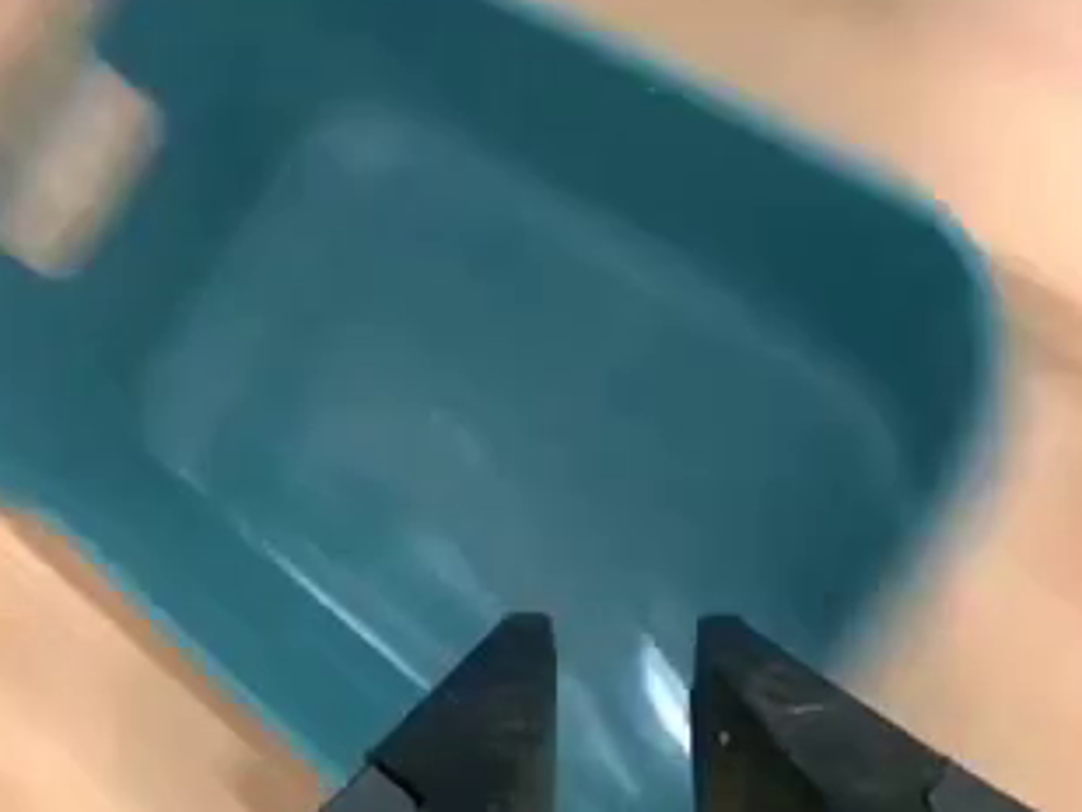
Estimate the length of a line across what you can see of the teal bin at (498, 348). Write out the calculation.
Real size: about 19.0 cm
Edge pixels: (131, 189), (830, 656)
Size in pixels = sqrt((830 - 131)^2 + (656 - 189)^2) = 841 px
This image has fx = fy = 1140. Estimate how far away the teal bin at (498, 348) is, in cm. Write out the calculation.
Depth = focal length * real size / size in pixels = 1140 * 19.0 / 841 = 25.8 cm
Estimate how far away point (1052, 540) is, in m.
0.227
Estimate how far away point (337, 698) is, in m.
0.246
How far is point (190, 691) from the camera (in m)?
0.294
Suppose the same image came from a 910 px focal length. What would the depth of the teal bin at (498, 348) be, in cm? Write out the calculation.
Depth = focal length * real size / size in pixels = 910 * 19.0 / 841 = 20.6 cm
